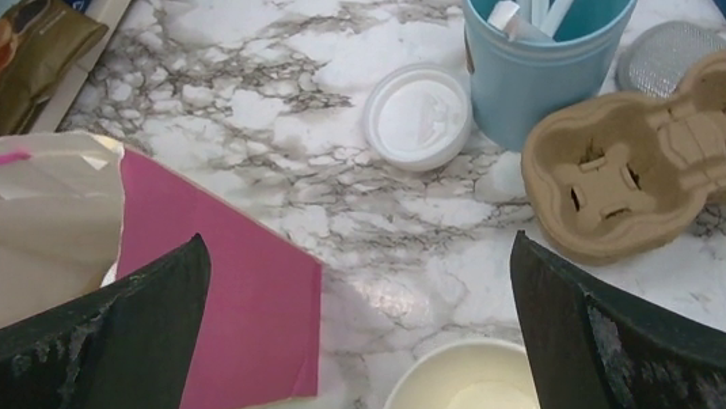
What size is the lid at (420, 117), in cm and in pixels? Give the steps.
Actual size ≈ 9.4 cm
Opposite edges: (364, 117), (471, 117)
Apparent size = 471 − 364 = 107 px
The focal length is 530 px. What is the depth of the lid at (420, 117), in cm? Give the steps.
Distance from the camera = focal length × actual size ÷ apparent size = 530 × 9.4 ÷ 107 = 46.6 cm
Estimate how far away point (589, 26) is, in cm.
39.9
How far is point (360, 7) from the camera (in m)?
0.54
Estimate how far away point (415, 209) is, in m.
0.46
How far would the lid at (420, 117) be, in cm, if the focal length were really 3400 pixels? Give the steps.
Distance from the camera = focal length × actual size ÷ apparent size = 3400 × 9.4 ÷ 107 = 298.7 cm
